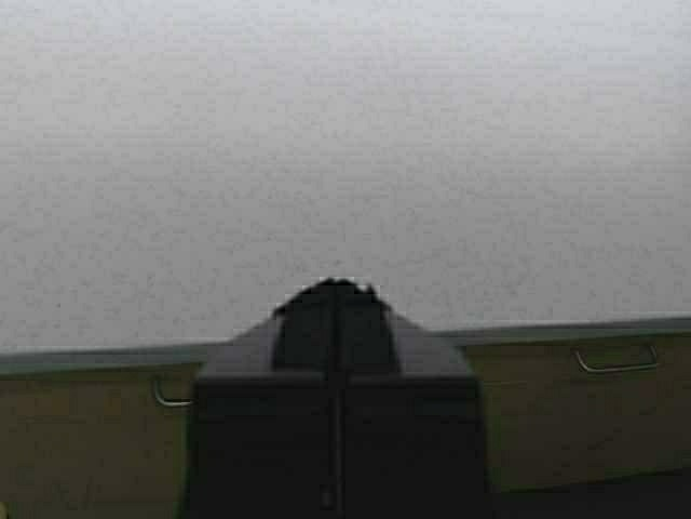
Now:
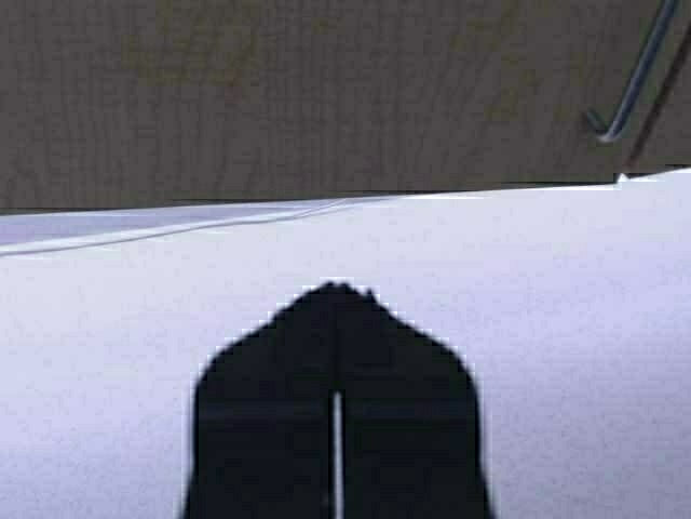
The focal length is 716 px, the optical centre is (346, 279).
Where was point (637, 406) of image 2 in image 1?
[576, 134]
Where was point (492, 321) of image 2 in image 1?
[459, 41]
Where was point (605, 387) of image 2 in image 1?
[550, 114]
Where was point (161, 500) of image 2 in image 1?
[114, 107]
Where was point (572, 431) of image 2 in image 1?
[513, 140]
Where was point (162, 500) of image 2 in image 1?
[115, 107]
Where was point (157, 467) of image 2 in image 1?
[114, 78]
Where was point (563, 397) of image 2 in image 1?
[510, 113]
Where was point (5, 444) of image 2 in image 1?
out of view
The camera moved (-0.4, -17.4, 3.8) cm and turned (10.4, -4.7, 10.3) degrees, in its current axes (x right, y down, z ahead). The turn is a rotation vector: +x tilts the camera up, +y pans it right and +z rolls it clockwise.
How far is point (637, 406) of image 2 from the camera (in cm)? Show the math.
In image 1: (576, 134)
Lens distortion: small
Corrected for the turn = (576, 134) rotated by (-10.4, 4.7, -10.3) degrees = (617, 219)
Parallax in y = 219 - 406 = -187 px
Pixels from centre = 219 - 279 = -60 px
Depth = (focal length × move down - pixels from centre × move ahead) / parallax = (716 × (-17.4) - (-60) × 3.8) / (-187) = (-12458.4 - (-228)) / (-187) = -12230.4 / (-187) = 65.4 cm
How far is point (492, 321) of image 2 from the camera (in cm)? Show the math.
In image 1: (459, 41)
Lens distortion: small
Corrected for the turn = (459, 41) rotated by (-10.4, 4.7, -10.3) degrees = (482, 155)
Parallax in y = 155 - 321 = -166 px
Pixels from centre = 155 - 279 = -124 px
Depth = (focal length × move down - pixels from centre × move ahead) / parallax = (716 × (-17.4) - (-124) × 3.8) / (-166) = (-12458.4 - (-471.2)) / (-166) = -11987.2 / (-166) = 72.2 cm
